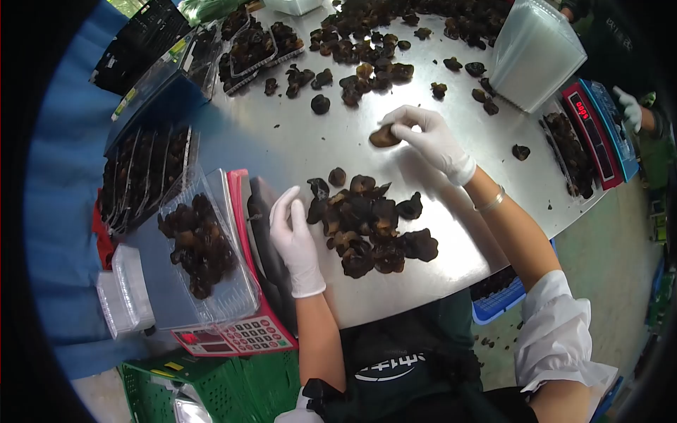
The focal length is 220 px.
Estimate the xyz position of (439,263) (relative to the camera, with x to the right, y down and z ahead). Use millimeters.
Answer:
(139, 78, 327)

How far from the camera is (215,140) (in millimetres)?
424

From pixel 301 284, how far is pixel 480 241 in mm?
296

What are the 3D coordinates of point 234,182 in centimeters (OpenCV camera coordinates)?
(-19.4, -5.3, 31.2)

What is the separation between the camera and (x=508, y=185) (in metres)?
0.327

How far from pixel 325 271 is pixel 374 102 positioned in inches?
12.91

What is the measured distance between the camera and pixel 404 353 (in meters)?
0.322

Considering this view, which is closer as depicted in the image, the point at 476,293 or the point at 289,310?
the point at 289,310

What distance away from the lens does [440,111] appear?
36.4 centimetres

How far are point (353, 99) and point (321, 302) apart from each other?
0.360 m

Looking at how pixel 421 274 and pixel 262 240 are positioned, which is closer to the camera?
pixel 421 274

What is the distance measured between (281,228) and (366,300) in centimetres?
17.6

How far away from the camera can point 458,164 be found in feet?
0.838

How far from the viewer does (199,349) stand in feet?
1.006

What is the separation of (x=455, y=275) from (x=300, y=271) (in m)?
0.242

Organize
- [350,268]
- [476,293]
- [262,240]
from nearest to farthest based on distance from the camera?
[350,268] → [262,240] → [476,293]

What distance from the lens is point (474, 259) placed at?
12.65 inches

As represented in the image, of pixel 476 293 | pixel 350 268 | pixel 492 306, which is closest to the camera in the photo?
pixel 350 268

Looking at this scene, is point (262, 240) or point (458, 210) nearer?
point (458, 210)

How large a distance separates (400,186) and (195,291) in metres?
0.363

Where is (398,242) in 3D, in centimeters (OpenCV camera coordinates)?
(6.8, 4.2, 32.4)

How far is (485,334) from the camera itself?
1022 mm

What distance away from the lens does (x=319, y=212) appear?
344mm
